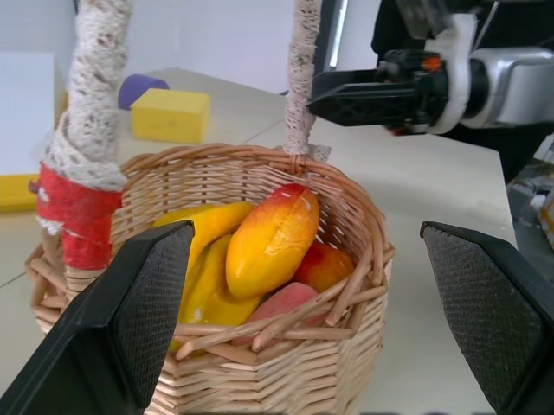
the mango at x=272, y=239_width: 1.8 inches
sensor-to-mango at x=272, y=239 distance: 8.3 inches
